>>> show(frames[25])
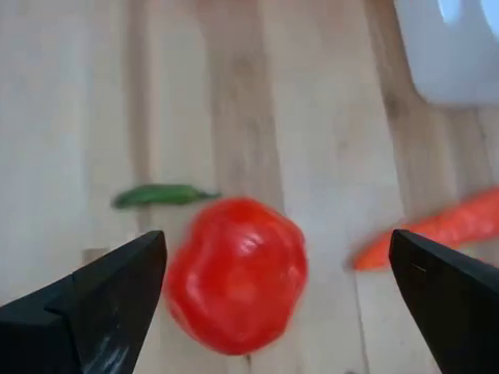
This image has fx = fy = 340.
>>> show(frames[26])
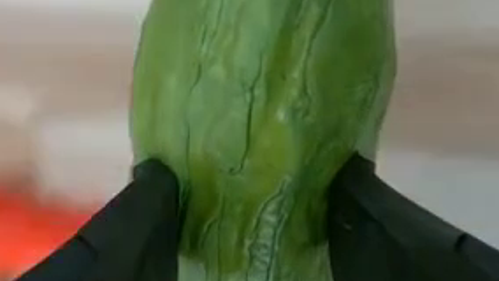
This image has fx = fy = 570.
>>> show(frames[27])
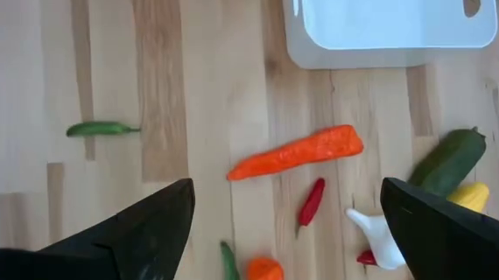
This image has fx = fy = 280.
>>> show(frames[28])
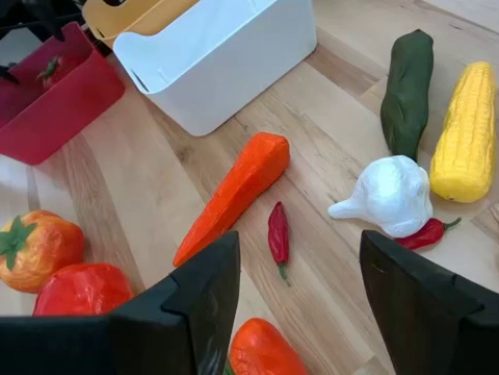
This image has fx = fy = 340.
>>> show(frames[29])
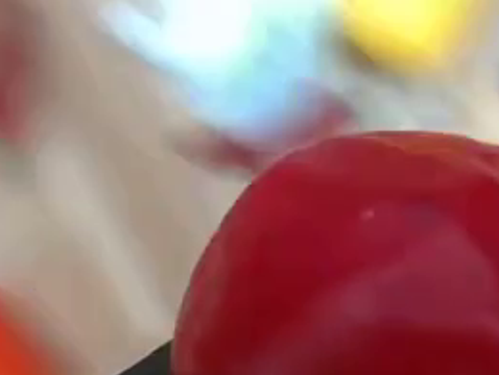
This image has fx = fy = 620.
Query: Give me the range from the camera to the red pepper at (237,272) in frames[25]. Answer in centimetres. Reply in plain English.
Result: Depth: 16.4 cm.
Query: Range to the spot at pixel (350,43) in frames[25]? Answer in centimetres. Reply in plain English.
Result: The camera is 27.2 cm from the spot at pixel (350,43) in frames[25].
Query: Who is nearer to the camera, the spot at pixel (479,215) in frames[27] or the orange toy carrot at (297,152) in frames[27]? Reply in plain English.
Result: The spot at pixel (479,215) in frames[27] is closer.
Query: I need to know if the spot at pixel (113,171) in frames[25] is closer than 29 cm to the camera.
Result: yes
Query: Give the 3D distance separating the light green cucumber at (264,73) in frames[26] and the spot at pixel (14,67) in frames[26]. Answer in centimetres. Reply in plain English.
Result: Somewhere around 18.6 cm.
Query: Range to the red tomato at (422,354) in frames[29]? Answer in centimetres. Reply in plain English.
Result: I'd estimate 6.0 cm.
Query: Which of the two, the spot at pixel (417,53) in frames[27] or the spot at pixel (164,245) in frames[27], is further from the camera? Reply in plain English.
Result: It's the spot at pixel (417,53) in frames[27].
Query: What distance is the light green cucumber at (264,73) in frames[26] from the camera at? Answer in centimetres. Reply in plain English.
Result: I'd estimate 8.7 cm.
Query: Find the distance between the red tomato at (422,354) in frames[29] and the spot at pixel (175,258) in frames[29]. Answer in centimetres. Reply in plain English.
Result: About 17.4 cm, straight-line.
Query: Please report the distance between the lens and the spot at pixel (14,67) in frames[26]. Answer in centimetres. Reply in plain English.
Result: The spot at pixel (14,67) in frames[26] sits about 23.9 cm away.
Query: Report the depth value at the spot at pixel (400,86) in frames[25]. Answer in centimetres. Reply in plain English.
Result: Roughly 26.7 cm from the viewpoint.
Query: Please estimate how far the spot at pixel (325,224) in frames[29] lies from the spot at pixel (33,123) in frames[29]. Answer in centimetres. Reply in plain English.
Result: My estimate is 19.5 cm.
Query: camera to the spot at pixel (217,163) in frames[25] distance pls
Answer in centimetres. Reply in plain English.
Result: That's 23.6 cm.
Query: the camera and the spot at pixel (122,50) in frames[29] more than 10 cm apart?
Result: yes
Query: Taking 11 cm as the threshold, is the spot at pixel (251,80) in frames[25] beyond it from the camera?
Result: yes
